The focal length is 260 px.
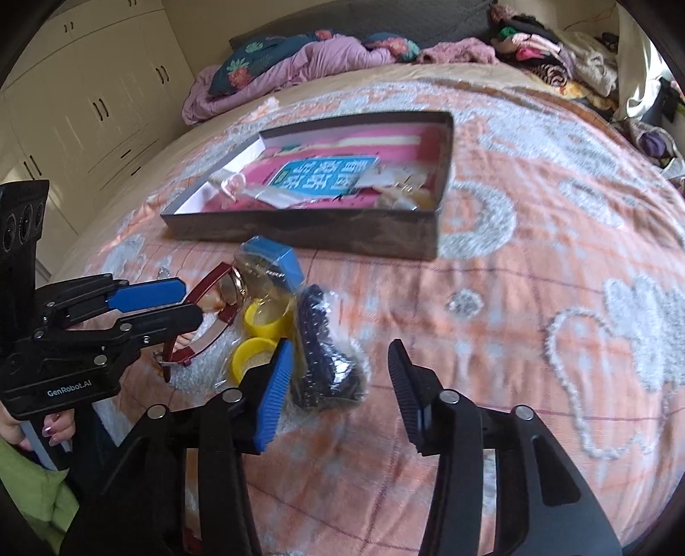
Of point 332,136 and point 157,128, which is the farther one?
point 157,128

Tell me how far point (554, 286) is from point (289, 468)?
0.607 ft

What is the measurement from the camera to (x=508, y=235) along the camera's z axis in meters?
0.155

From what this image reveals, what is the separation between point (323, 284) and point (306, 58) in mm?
1513

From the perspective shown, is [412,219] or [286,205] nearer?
[412,219]

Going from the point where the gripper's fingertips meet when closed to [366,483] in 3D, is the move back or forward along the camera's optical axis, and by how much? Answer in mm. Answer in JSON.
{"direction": "back", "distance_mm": 33}

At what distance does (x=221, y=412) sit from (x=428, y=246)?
141mm

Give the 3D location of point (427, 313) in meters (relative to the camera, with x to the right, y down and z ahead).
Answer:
(0.050, 0.018, 0.145)

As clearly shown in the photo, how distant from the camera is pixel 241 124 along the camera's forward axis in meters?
0.610

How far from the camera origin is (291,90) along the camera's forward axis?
3.417ft

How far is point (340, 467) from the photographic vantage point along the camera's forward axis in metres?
0.105

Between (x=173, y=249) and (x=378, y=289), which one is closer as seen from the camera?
(x=378, y=289)

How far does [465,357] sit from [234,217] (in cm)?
19.5

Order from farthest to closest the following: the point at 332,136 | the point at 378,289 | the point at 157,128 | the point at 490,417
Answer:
the point at 157,128
the point at 332,136
the point at 378,289
the point at 490,417

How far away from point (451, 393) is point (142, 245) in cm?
41.2

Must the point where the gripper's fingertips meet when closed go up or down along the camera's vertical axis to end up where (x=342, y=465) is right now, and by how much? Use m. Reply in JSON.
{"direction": "down", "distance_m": 0.054}

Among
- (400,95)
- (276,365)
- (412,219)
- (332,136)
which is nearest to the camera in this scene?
(276,365)

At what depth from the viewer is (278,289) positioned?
0.566ft

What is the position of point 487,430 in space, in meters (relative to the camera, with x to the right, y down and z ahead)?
(0.046, 0.047, 0.063)

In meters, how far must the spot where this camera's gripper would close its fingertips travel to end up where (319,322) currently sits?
0.020

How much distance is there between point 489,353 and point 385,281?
79 millimetres

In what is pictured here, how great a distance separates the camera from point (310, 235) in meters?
0.187

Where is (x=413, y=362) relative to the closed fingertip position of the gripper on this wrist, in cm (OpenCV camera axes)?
(3.7, 0.6, 0.2)

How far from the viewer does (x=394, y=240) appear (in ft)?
0.530

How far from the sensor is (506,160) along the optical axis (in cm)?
21.8

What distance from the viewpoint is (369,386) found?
13.0 cm

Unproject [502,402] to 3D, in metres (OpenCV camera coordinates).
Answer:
(0.079, 0.059, 0.100)
